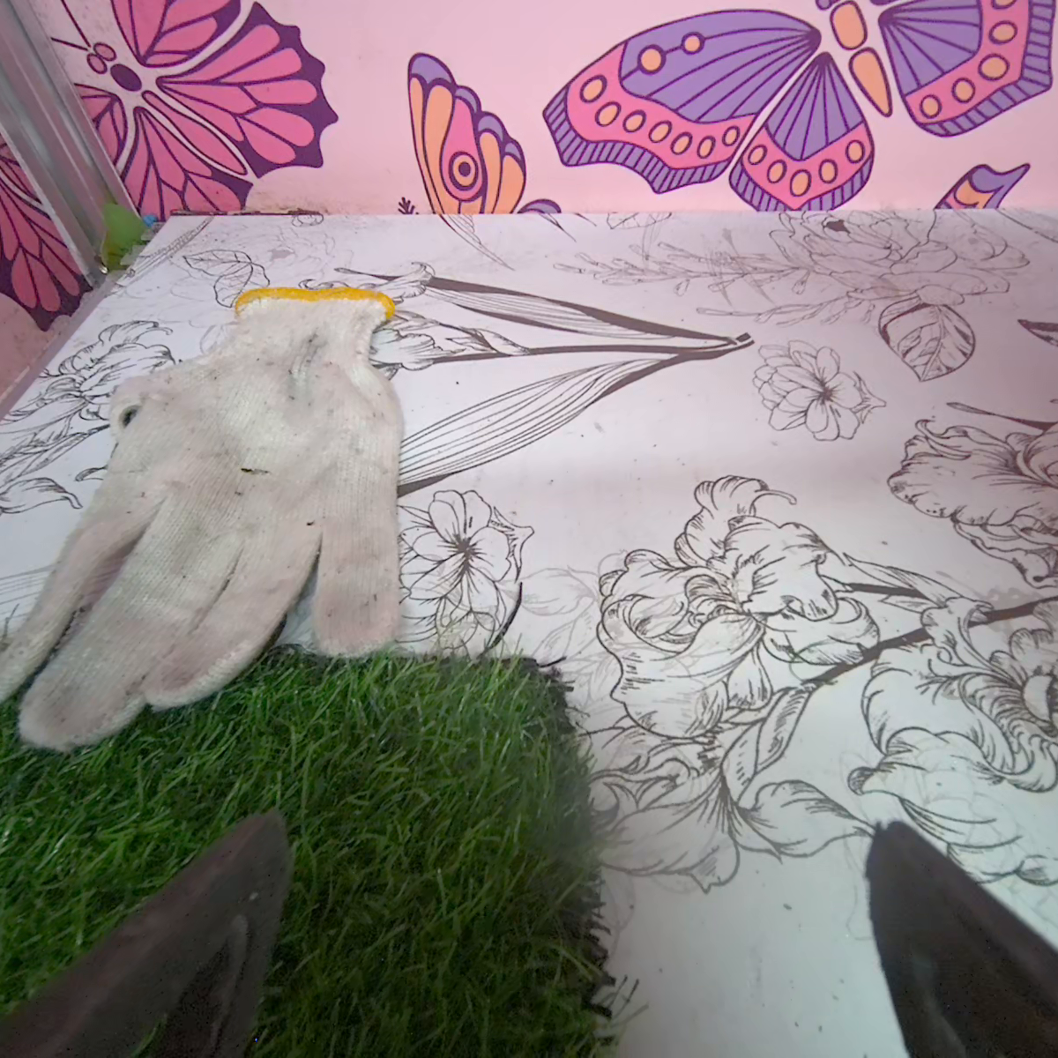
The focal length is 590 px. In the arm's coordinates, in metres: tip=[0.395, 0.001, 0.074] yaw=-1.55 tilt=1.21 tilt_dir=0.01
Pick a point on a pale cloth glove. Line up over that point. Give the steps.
Pale cloth glove: pixel (249, 482)
Going straight down, the gripper lands at: (576, 930)
Offset right in the image ≈ -0.123 m
Offset up in the image ≈ 0.136 m
Image right, in the arm's axes = (cos(yaw), sin(yaw)) = (cos(-1.55), sin(-1.55)) = (0.021, -1.000)
Image up, in the arm's axes = (-sin(yaw), cos(yaw)) = (1.000, 0.021)
Move = offset right × image right + offset up × image up = -0.123 × (0.021, -1.000) + 0.136 × (1.000, 0.021) = (0.133, 0.126) m
Target = tip + move = (0.395, 0.001) + (0.133, 0.126) = (0.528, 0.127) m
Length of the move = √(0.133² + 0.126²) = 0.183 m
Lined up before the move (within 0.02 m)? 0.183 ≥ 0.02, so no
